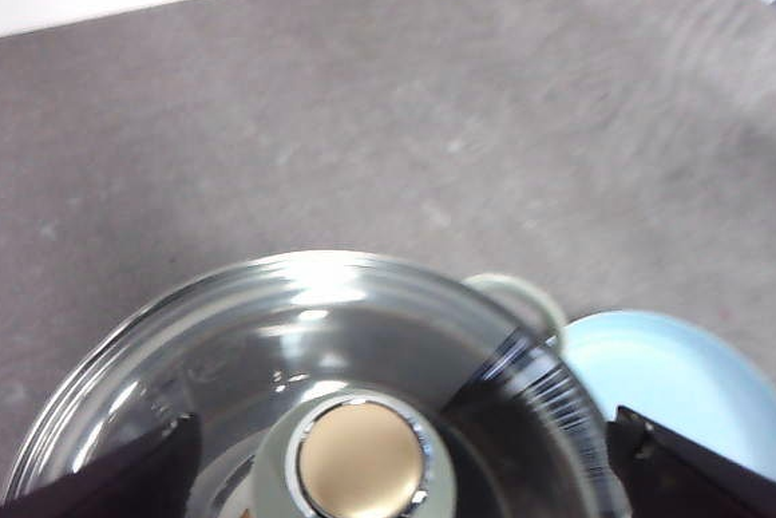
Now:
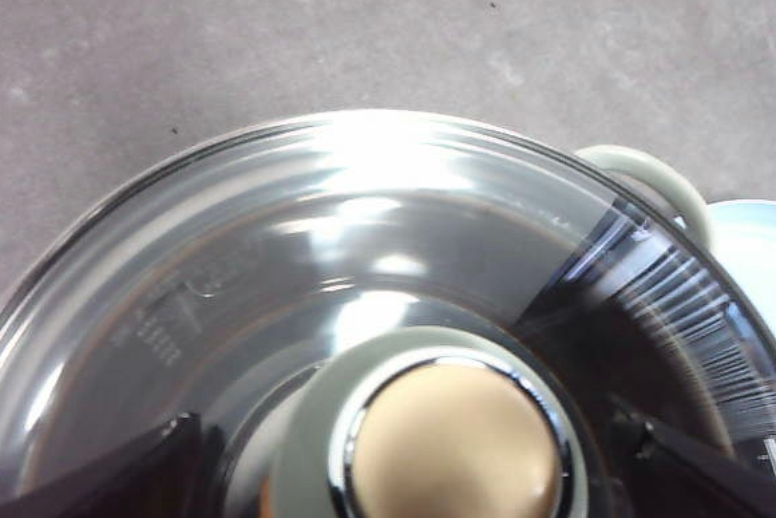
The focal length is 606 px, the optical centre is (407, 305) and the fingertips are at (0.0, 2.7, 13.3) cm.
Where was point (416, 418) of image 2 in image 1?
[337, 435]
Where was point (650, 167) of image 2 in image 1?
[522, 290]
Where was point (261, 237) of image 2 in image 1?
[244, 338]
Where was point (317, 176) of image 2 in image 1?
[286, 295]
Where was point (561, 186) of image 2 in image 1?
[455, 302]
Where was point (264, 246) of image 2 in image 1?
[246, 345]
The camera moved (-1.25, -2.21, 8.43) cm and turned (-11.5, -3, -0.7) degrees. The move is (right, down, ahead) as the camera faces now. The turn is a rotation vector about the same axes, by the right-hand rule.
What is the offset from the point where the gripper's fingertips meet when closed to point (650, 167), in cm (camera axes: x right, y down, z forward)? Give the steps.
Match in image 1: (522, 290)
Lens distortion: small
With the camera's turn undone = (522, 290) rotated by (11.5, 3, 0.7) degrees = (560, 167)
Shift in x = 560 - 650 = -90 px
Pixels from centre = 560 - 407 = 153 px
Depth = (focal length × move right - pixels from centre × move ahead) / shift = (606 × (-1.25) - 153 × 8.43) / (-90) = (-757.5 - 1289.79) / (-90) = -2047.29 / (-90) = 22.7 cm
Right of the camera = (x - centre x) × depth / focal length = (650 - 407) × 22.7 / 606 = 9.1 cm
Down from the camera = (y - centre y) × depth / focal length = (167 - 305) × 22.7 / 606 = -5.2 cm
From the fingertips = (right, down, depth) - fingertips = (9.1, -5.2, 22.7) - (0.0, 2.7, 13.3) = (9.1, -7.9, 9.4) cm
Between the fingers? no
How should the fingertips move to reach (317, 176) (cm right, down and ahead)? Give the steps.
Match in image 1: (286, 295)
Lens distortion: small, but there's too little parallax to triangulate reliably
Estimated depth ≈ 19.5 cm
Right of the camera = (x - centre x) × depth / focal length = (317 - 407) × 19.5 / 606 = -2.9 cm
Down from the camera = (y - centre y) × depth / focal length = (176 - 305) × 19.5 / 606 = -4.2 cm
From the fingertips = (right, down, depth) - fingertips = (-2.9, -4.2, 19.5) - (0.0, 2.7, 13.3) = (-2.9, -6.9, 6.2) cm
Between the fingers? no
